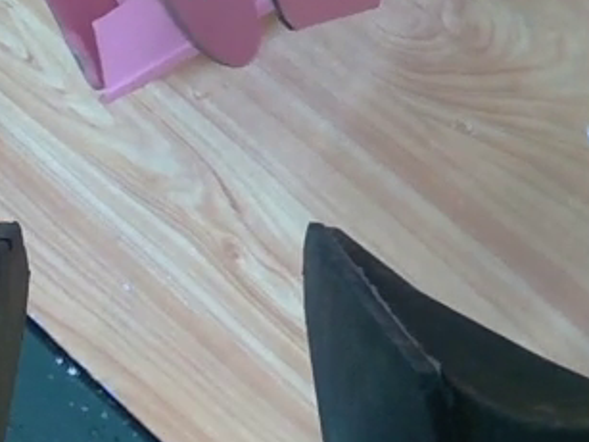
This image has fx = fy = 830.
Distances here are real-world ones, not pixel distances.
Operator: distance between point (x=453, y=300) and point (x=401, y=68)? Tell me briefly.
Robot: 6.2 cm
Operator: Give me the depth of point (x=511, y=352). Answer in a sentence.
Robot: It's 9.4 cm away.
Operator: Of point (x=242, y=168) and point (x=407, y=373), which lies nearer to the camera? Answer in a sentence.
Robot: Point (x=407, y=373) is closer to the camera.
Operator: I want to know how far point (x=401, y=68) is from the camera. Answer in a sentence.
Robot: The depth is 21.0 cm.
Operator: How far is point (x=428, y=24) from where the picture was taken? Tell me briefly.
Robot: Maybe 20.4 cm.
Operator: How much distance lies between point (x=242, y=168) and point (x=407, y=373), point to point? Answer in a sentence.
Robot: The distance is about 15.2 cm.
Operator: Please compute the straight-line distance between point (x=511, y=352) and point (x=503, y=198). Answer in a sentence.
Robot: It comes to 12.2 cm.
